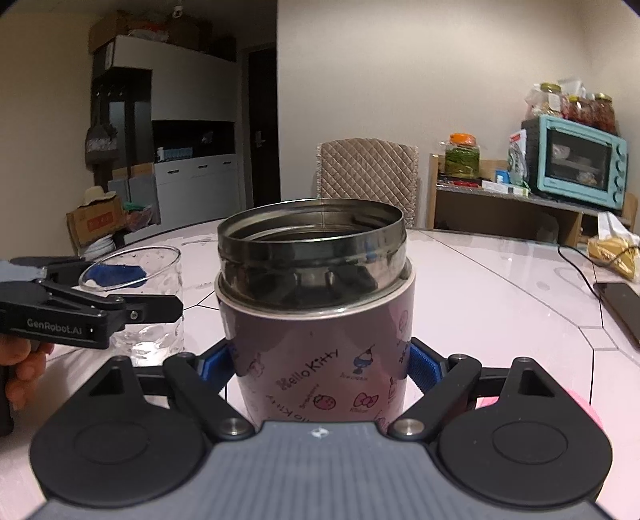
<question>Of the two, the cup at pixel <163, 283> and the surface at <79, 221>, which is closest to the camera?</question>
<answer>The cup at pixel <163, 283> sits closer.</answer>
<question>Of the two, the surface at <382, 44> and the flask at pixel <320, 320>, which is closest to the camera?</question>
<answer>The flask at pixel <320, 320> sits closer.</answer>
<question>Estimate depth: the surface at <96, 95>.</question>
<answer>Somewhere near 144.9 cm.</answer>
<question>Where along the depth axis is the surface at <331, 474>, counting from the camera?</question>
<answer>I'd estimate 4.6 cm.</answer>
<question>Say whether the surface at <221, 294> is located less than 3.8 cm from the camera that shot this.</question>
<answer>No</answer>
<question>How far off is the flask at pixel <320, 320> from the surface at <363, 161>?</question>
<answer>Somewhere around 117.9 cm.</answer>
